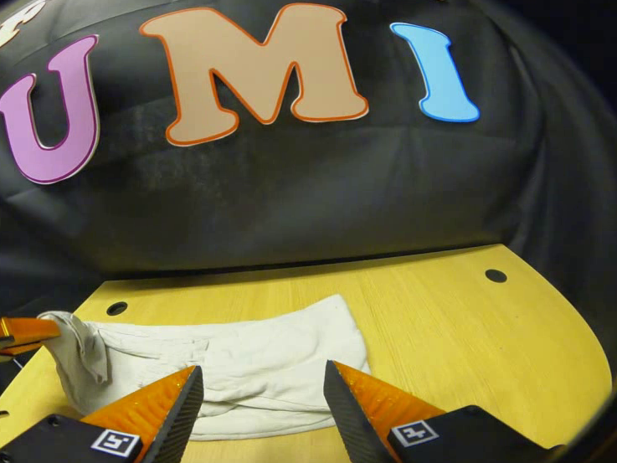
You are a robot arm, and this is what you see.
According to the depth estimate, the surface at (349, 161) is forty-nine centimetres from the camera.
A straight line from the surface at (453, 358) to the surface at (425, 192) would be thirty-seven centimetres long.
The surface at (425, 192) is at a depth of fifty-three centimetres.
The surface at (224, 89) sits thirty-seven centimetres from the camera.
